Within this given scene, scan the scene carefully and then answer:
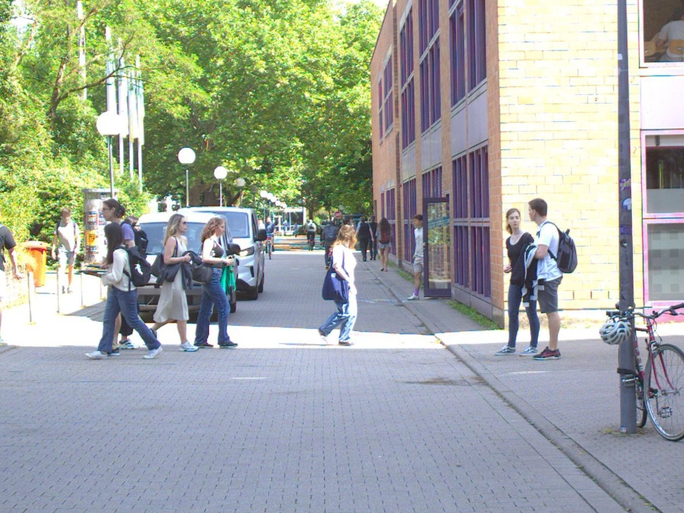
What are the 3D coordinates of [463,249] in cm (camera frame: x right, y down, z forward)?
(251, -14, 3797)

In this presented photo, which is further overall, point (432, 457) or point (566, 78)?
point (566, 78)

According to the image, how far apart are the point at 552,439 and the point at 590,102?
13296 millimetres

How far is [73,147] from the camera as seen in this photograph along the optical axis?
6222 cm

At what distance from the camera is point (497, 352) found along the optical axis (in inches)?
881

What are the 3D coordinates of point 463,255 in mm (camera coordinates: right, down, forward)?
(2495, -32, 37995)

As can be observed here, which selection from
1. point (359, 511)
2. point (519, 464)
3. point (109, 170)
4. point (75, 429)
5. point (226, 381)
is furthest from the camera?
point (109, 170)

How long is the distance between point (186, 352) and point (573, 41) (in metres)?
7.53

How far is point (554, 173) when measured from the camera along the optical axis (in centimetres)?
2618

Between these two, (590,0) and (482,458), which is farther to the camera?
(590,0)

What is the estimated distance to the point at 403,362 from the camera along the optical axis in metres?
21.2

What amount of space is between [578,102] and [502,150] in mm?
3465

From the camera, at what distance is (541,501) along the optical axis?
34.2ft

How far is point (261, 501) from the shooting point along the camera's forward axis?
34.6 ft

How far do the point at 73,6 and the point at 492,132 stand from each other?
28867 mm

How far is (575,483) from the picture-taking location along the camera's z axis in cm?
1119

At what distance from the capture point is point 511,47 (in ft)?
86.7

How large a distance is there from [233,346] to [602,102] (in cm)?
656

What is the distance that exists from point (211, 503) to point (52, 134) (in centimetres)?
4872

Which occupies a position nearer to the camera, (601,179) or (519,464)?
(519,464)

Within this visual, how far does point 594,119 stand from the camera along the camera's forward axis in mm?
26200

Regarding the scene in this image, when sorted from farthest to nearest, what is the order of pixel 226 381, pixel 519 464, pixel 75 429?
pixel 226 381, pixel 75 429, pixel 519 464

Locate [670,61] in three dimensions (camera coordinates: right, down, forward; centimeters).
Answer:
(534, -315, 2997)
